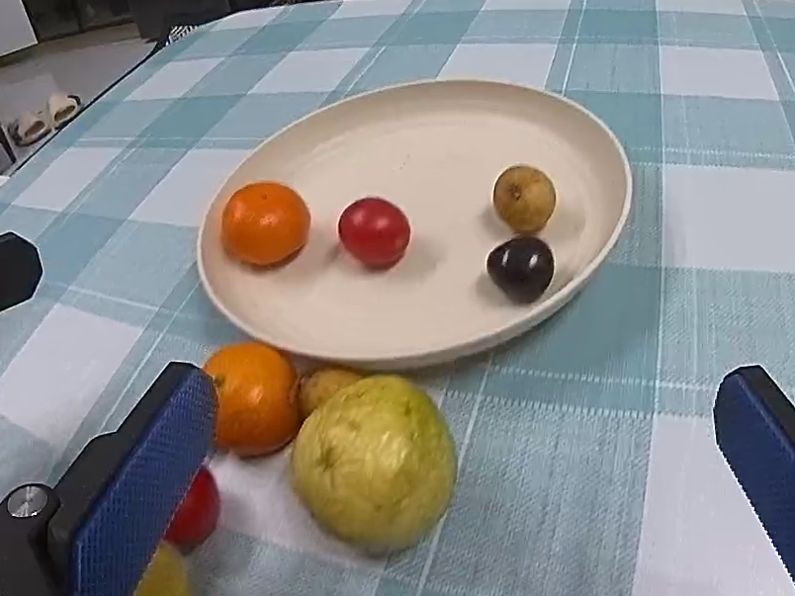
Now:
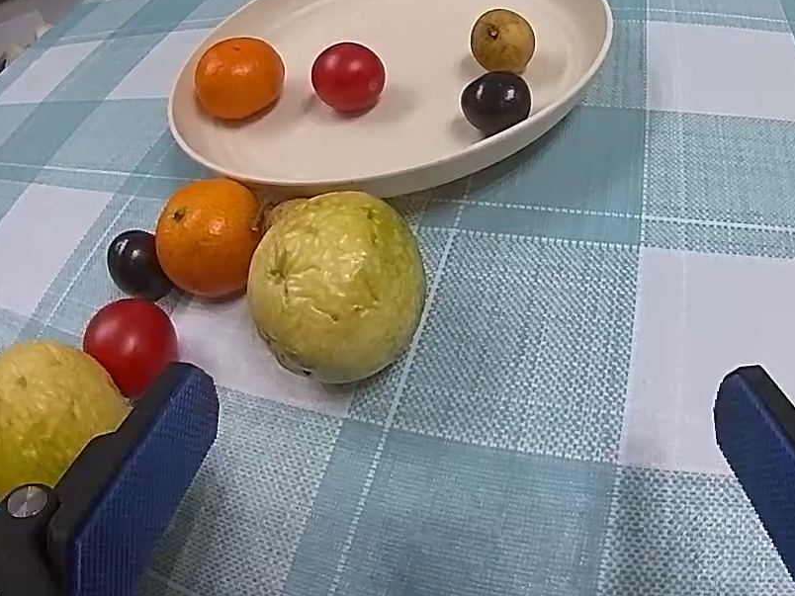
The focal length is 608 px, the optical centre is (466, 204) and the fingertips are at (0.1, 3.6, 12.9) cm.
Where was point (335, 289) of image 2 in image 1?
[378, 484]
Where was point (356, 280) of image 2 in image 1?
[397, 476]
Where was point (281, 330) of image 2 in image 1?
[326, 513]
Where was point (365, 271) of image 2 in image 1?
[405, 467]
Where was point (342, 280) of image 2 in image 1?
[384, 476]
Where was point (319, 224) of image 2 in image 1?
[362, 421]
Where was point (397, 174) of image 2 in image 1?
[427, 353]
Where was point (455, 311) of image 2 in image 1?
[481, 480]
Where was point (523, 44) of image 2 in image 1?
[545, 204]
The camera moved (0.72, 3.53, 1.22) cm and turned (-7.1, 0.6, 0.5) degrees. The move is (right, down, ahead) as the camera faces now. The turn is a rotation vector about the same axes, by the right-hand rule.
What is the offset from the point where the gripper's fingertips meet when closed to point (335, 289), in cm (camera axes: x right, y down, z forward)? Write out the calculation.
Same point in image 1: (378, 484)
Lens distortion: too large to triangulate
Estimated depth: about 14.6 cm
Right of the camera = (x - centre x) * depth / focal length = (335 - 466) * 14.6 / 608 = -3.1 cm
Down from the camera = (y - centre y) * depth / focal length = (289 - 204) * 14.6 / 608 = 2.0 cm
Offset = (right, down, depth) - fingertips = (-3.1, 2.0, 14.6) - (0.1, 3.6, 12.9) = (-3.2, -1.6, 1.7) cm
If I closed now, would that point be between the fingertips? no
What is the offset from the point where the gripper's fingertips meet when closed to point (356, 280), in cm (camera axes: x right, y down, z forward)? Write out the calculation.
Same point in image 1: (397, 476)
Lens distortion: too large to triangulate
Estimated depth: about 14.8 cm
Right of the camera = (x - centre x) * depth / focal length = (356 - 466) * 14.8 / 608 = -2.7 cm
Down from the camera = (y - centre y) * depth / focal length = (280 - 204) * 14.8 / 608 = 1.8 cm
Offset = (right, down, depth) - fingertips = (-2.7, 1.8, 14.8) - (0.1, 3.6, 12.9) = (-2.8, -1.8, 1.9) cm
If I closed now, would that point be between the fingertips? no
